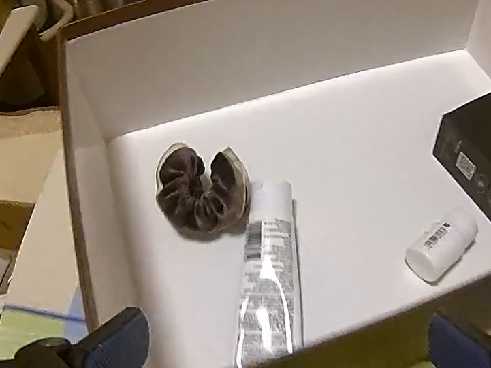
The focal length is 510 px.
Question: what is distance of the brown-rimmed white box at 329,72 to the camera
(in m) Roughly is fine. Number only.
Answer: 0.40

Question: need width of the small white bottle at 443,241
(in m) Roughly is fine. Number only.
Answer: 0.03

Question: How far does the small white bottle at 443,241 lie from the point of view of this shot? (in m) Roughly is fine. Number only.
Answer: 0.30

